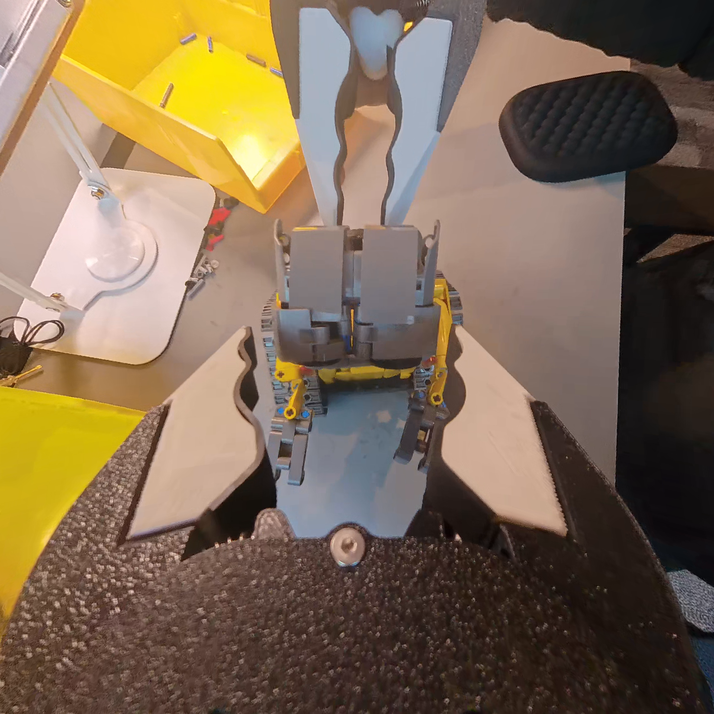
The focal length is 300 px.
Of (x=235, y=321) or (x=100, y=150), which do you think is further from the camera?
(x=100, y=150)

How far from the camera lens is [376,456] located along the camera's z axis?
276 mm

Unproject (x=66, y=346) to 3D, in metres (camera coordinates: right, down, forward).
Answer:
(-0.298, -0.011, 0.307)

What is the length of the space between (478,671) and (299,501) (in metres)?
0.255

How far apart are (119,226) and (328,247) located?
340mm

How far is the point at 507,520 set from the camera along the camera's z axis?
2.37 inches

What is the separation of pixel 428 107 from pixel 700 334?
28.5 cm

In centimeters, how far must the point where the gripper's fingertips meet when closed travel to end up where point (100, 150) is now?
45.6

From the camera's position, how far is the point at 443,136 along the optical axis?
1.186ft

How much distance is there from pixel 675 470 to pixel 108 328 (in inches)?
21.11

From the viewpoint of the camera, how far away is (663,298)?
0.290 m

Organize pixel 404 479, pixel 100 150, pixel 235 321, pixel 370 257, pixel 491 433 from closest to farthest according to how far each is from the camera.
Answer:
pixel 491 433 < pixel 370 257 < pixel 404 479 < pixel 235 321 < pixel 100 150

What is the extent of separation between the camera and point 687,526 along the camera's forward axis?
241 mm

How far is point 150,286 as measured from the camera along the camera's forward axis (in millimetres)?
322

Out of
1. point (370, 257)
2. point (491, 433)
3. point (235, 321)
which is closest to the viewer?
point (491, 433)

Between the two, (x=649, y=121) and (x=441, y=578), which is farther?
(x=649, y=121)

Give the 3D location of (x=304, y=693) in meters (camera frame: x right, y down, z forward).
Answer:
(-0.007, 0.042, 0.038)

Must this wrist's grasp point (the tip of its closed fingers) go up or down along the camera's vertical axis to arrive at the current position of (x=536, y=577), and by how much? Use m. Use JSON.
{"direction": "down", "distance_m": 0.052}

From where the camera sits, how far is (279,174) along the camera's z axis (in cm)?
30.4

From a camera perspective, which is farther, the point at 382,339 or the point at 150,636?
the point at 382,339

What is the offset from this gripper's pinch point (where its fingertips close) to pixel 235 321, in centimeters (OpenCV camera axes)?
(-12.7, -2.2, 16.1)

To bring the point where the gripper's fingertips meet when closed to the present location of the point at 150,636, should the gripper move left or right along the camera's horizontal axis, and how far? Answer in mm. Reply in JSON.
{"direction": "left", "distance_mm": 29}

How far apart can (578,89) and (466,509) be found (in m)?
0.500

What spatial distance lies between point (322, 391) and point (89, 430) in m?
0.238

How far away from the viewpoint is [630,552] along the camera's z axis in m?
0.055

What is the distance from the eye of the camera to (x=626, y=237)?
43.4 centimetres

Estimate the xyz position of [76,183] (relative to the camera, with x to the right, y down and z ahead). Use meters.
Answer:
(-0.337, -0.207, 0.359)
